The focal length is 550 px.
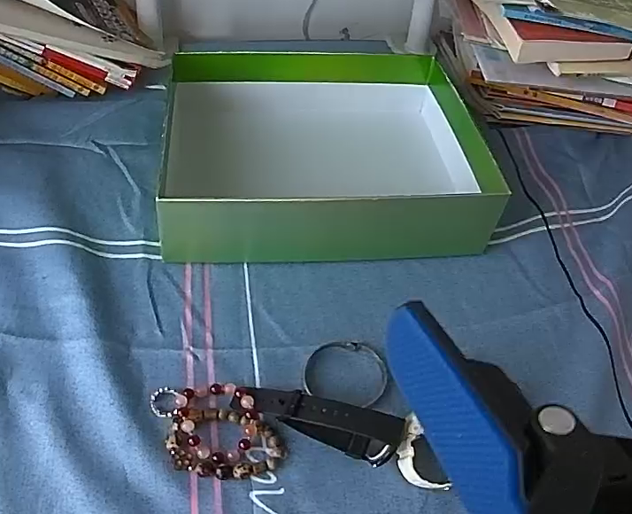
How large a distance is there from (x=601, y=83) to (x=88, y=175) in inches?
22.03

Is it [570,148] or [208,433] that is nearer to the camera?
[208,433]

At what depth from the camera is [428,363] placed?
0.352 ft

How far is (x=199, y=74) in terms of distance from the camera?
509 millimetres

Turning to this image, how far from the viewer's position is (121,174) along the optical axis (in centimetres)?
47.4

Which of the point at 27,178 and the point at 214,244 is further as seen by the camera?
the point at 27,178

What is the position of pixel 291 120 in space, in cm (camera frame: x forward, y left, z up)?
(54.6, 2.3, 13.8)

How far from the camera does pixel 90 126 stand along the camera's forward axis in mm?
508

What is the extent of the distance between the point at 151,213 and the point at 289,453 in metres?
0.236

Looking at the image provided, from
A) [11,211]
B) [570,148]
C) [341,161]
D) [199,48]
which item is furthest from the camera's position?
[199,48]

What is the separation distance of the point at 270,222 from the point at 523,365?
229mm

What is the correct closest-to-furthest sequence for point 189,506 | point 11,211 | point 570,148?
1. point 189,506
2. point 11,211
3. point 570,148

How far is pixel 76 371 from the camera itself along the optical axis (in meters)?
0.347

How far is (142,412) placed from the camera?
0.340 metres

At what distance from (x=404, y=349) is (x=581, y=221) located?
0.466m

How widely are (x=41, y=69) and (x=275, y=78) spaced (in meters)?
0.250

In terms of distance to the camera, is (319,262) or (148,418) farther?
(319,262)

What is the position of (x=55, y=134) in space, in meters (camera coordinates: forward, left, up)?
(0.495, 0.262, 0.121)

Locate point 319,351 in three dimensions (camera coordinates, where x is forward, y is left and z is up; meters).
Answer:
(0.392, -0.004, -0.068)

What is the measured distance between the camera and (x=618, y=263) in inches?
18.74

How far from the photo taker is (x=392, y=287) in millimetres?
437

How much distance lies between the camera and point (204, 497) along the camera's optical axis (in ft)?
1.021

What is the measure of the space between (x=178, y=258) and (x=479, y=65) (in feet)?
1.184
